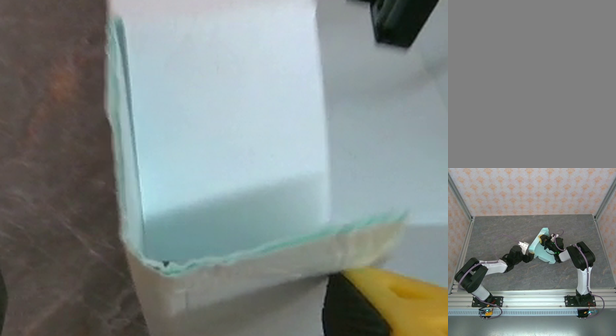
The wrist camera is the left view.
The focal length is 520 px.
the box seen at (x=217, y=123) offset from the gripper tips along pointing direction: 0.4 inches
